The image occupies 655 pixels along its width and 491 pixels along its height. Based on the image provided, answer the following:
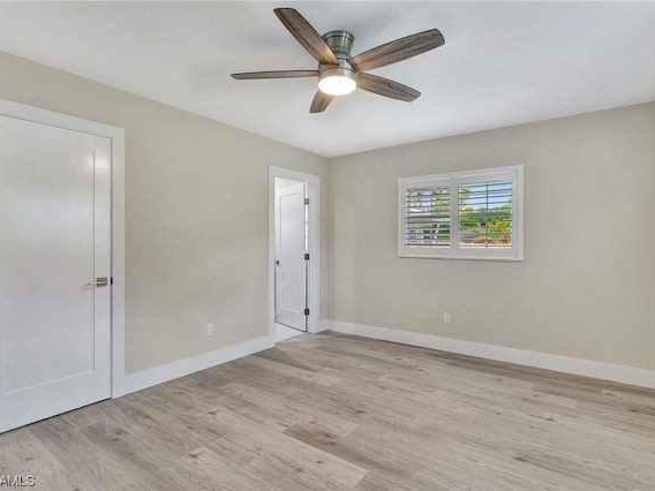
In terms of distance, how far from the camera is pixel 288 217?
568 cm

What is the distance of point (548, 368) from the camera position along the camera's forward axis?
373 cm

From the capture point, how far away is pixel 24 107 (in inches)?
101

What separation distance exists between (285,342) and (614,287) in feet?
12.1

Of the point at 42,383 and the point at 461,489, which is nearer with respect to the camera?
the point at 461,489

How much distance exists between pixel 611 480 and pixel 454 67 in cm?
281

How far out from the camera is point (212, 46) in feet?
7.82

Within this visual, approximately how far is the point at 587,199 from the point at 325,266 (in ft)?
10.9

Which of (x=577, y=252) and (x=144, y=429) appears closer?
(x=144, y=429)

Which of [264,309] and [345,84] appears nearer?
[345,84]

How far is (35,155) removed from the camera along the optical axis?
2614 millimetres

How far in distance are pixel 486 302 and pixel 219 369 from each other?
3.07m

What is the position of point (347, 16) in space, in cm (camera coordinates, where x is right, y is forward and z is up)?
(12, 205, 133)

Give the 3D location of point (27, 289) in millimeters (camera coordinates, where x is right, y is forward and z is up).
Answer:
(-2200, 2585, -325)

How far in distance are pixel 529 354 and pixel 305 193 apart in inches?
140

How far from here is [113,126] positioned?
9.99ft

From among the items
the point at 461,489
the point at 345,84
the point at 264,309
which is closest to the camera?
the point at 461,489

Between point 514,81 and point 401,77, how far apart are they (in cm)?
92

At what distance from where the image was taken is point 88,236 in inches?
113

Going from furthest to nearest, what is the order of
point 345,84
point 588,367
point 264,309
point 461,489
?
1. point 264,309
2. point 588,367
3. point 345,84
4. point 461,489

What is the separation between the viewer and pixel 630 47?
235cm

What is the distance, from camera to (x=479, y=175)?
411 cm

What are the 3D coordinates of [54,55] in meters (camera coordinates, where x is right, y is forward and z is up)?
(-1.96, 2.54, 1.36)
